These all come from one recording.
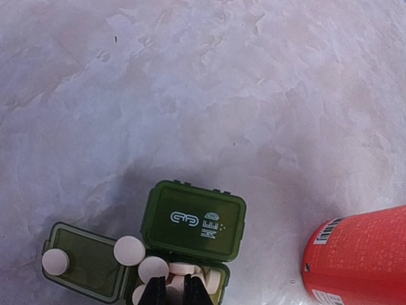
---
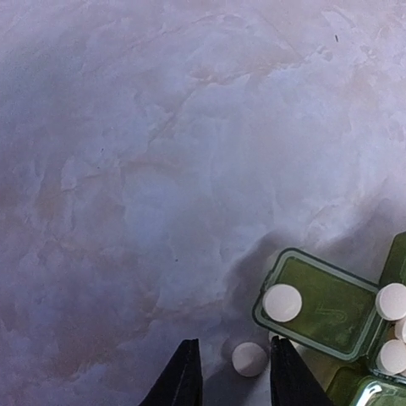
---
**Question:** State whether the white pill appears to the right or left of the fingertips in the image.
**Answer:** Right.

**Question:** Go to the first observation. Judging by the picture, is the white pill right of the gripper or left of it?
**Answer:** Left.

